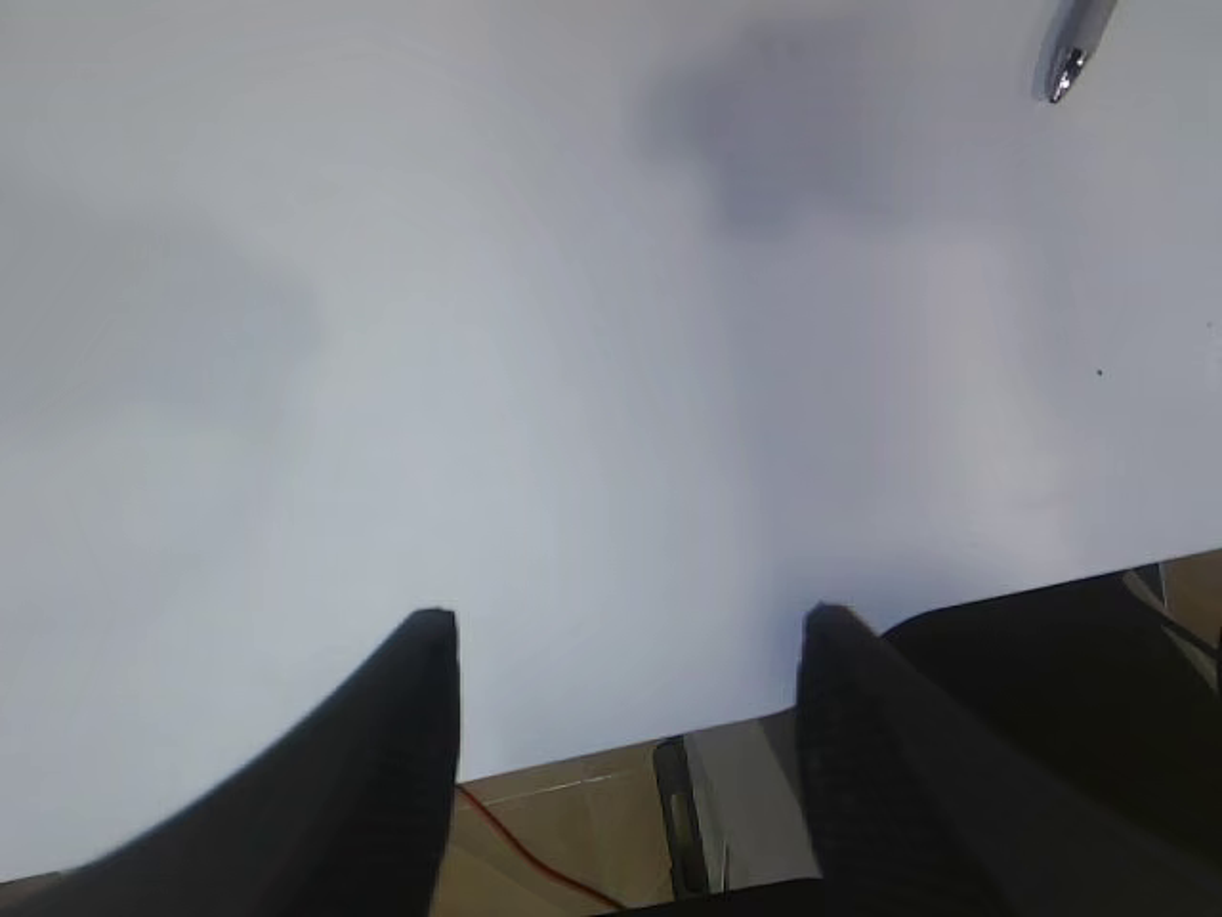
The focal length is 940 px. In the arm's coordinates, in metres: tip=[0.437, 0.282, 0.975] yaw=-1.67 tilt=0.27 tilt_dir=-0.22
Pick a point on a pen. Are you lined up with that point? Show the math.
Pen: at (1083, 29)
Going straight down, the gripper lands at: (599, 462)
Gap right in the picture ≈ 0.153 m
Gap up in the picture ≈ 0.143 m
Picture right, in the arm's axes = (cos(yaw), sin(yaw)) = (cos(-1.67), sin(-1.67)) = (-0.099, -0.995)
Picture up, in the arm's axes = (-sin(yaw), cos(yaw)) = (0.995, -0.099)
Move = gap right × picture right + gap up × picture up = 0.153 × (-0.099, -0.995) + 0.143 × (0.995, -0.099) = (0.127, -0.166) m
New position = tip + move = (0.437, 0.282) + (0.127, -0.166) = (0.564, 0.116) m
Length of the move = √(0.127² + (-0.166)²) = 0.209 m
Lined up (within 0.02 m)? 0.209 ≥ 0.02, so no
